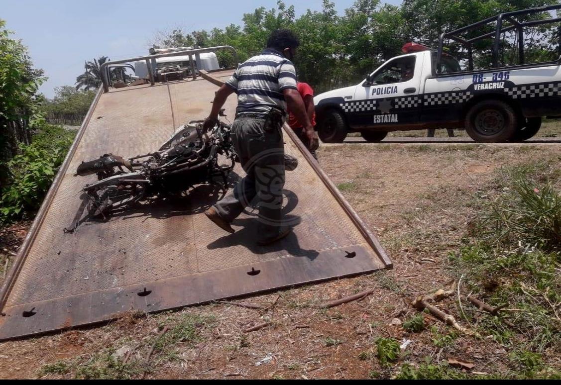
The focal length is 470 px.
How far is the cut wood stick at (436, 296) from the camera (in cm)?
287.3
